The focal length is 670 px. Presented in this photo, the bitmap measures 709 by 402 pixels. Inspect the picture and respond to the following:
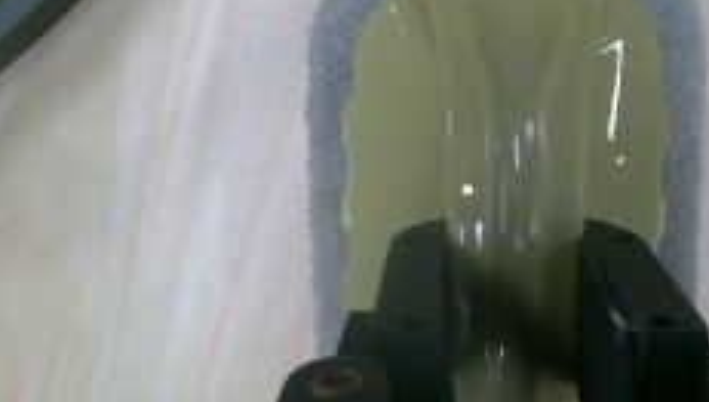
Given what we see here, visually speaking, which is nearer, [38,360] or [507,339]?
[507,339]

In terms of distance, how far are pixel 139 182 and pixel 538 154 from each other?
0.134 metres

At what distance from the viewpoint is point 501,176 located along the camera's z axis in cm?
9.1

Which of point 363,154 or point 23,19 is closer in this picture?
point 363,154

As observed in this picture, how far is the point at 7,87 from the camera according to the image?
193mm

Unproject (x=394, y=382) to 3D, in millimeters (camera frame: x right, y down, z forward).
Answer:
(5, 20, 74)

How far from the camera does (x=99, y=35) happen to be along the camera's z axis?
0.620ft

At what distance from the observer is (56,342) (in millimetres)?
203

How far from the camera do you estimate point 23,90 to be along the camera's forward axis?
7.59 inches

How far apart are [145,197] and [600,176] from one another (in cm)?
13.3

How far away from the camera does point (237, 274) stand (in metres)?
0.197

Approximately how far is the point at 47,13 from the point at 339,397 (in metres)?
0.154

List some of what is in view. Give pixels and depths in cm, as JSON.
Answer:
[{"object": "glossy yellow-green plastic grip", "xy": [504, 96], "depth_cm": 9.1}]

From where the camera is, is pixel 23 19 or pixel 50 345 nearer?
pixel 23 19

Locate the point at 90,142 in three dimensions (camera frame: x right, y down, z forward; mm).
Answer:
(-71, -16, 194)

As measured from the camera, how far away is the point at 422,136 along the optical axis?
0.104m

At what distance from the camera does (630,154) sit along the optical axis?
105 mm

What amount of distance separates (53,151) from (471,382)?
146mm
